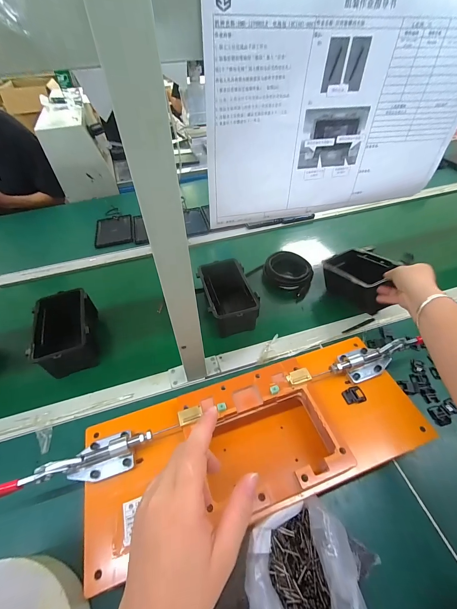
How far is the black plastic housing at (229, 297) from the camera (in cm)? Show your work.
Edges: (220, 261), (242, 332)
Real span ≈ 17.0 cm
Span in pixels = √((242 - 220)² + (332 - 261)²) = 74 px
Focal length ≈ 270 px
Depth = focal length × real span / span in pixels = 270 × 17.0 / 74 = 62.0 cm
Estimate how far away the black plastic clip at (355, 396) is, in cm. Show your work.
Edges: (349, 387), (359, 403)
Real span ≈ 3.0 cm
Span in pixels = √((359 - 349)² + (403 - 387)²) = 19 px
Depth = focal length × real span / span in pixels = 270 × 3.0 / 19 = 42.6 cm
